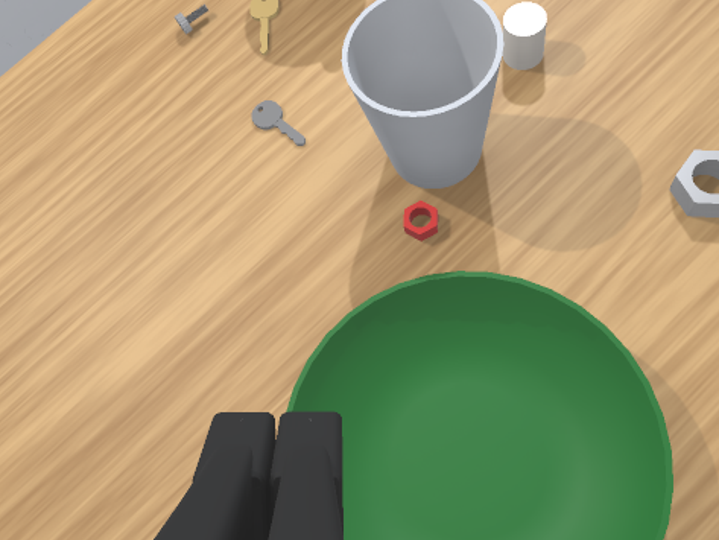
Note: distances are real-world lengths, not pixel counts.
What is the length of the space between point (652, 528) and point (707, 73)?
0.876 feet

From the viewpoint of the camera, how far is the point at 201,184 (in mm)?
468

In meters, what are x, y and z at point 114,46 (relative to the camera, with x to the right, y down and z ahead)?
(-0.182, -0.166, 0.527)

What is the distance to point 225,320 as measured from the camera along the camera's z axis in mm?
430

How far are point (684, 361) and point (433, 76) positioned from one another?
20.9 cm

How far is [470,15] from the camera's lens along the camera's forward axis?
1.229 feet

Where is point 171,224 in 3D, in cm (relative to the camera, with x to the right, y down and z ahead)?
(-12.2, -3.0, 46.1)

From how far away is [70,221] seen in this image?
0.476 meters

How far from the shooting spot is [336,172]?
17.87 inches

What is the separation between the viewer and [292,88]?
1.587 ft

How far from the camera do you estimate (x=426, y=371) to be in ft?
1.291

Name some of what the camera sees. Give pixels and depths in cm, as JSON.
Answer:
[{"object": "cylinder", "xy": [523, 35], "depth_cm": 42.8}, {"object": "cup", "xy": [424, 72], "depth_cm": 42.4}, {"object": "nut", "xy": [415, 212], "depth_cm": 42.8}, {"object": "key", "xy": [274, 120], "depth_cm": 47.3}, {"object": "bowl", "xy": [491, 457], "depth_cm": 37.2}]

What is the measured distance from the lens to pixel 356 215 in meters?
0.440
